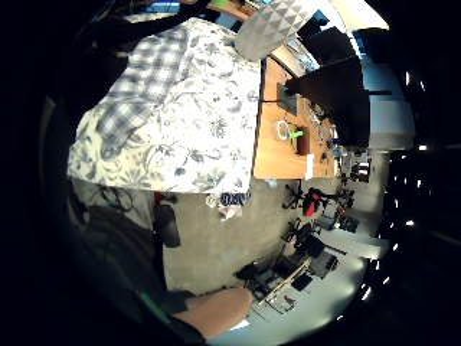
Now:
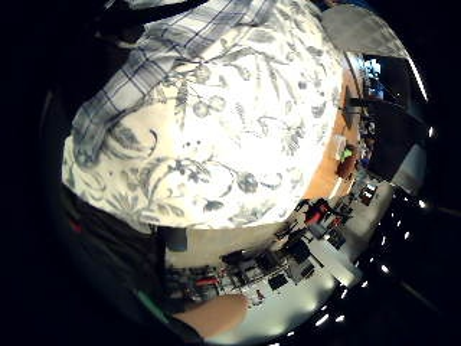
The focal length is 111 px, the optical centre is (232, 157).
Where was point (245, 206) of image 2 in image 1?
[201, 173]
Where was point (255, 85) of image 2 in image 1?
[187, 108]
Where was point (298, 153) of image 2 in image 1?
[227, 136]
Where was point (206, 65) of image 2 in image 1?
[166, 105]
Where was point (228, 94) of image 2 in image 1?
[176, 115]
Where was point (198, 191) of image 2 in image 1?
[170, 161]
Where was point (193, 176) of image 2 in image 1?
[167, 153]
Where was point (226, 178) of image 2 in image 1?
[184, 153]
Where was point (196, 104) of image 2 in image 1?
[164, 121]
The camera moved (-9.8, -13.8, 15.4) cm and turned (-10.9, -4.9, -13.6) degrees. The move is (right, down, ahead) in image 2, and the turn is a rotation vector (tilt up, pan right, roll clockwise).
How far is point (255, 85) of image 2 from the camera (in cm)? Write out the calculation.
Match in image 1: (187, 108)
Lens distortion: too large to triangulate
Estimated depth ≈ 13.6 cm
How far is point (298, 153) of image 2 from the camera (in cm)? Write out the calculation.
Match in image 1: (227, 136)
Lens distortion: too large to triangulate
Estimated depth ≈ 21.2 cm
